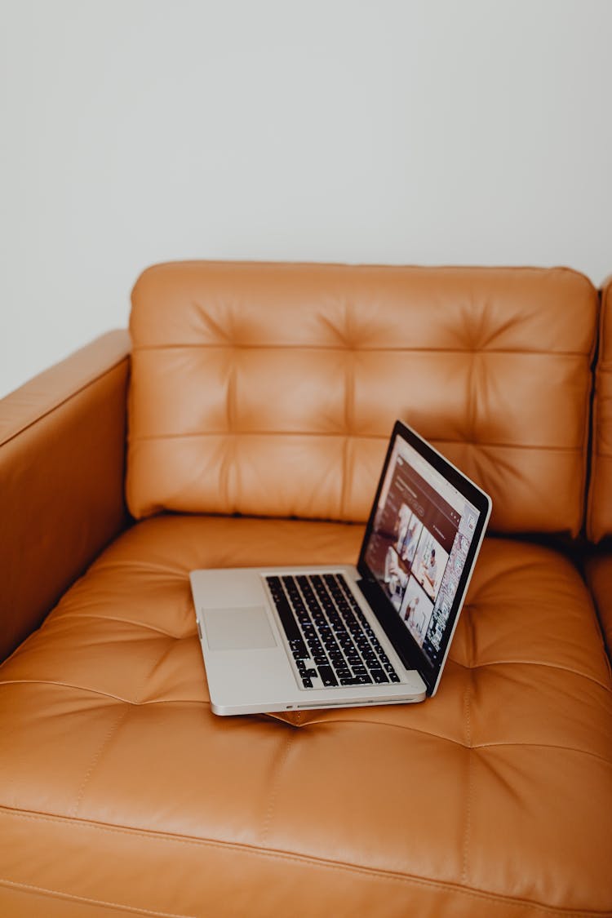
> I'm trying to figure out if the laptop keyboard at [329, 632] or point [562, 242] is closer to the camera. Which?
laptop keyboard at [329, 632]
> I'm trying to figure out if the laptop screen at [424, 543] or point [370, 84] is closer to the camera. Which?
laptop screen at [424, 543]
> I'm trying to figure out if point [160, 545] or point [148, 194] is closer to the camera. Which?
point [160, 545]
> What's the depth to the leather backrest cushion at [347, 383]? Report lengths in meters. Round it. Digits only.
1.5
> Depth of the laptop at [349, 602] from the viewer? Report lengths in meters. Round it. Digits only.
1.3
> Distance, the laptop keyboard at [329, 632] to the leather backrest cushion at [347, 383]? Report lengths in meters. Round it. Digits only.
0.4
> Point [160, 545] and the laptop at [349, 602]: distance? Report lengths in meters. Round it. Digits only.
0.3
